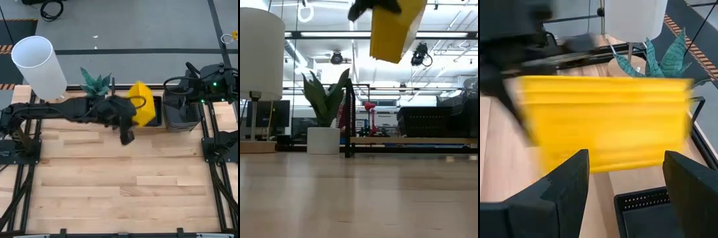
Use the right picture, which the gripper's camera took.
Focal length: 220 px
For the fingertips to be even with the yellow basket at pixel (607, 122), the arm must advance 7 cm.
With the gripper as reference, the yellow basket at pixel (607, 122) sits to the left.
